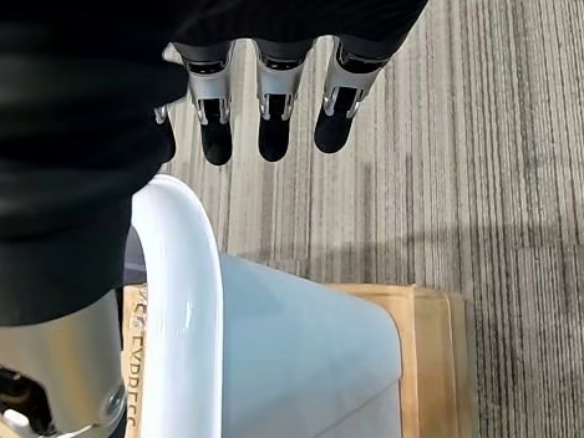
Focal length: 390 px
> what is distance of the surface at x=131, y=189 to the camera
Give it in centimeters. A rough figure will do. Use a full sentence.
The distance between the lens and the surface at x=131, y=189 is 6 cm.
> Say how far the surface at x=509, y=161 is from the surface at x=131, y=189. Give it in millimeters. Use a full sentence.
Between the surface at x=509, y=161 and the surface at x=131, y=189, the distance is 515 mm.
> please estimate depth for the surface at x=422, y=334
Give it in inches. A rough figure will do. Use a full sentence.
The depth of the surface at x=422, y=334 is 15 in.
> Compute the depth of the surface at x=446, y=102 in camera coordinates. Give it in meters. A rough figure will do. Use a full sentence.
The camera is separated from the surface at x=446, y=102 by 0.54 m.
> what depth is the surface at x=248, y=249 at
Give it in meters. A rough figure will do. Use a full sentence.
The camera sees the surface at x=248, y=249 at a depth of 0.71 m.
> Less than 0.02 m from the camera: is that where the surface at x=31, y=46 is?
no
